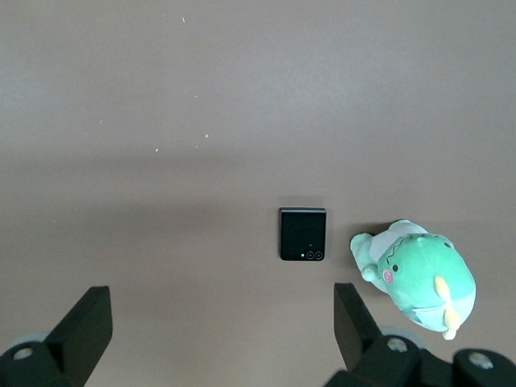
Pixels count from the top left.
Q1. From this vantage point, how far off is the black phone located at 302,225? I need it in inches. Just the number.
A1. 23.1

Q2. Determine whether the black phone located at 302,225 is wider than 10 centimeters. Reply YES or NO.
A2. NO

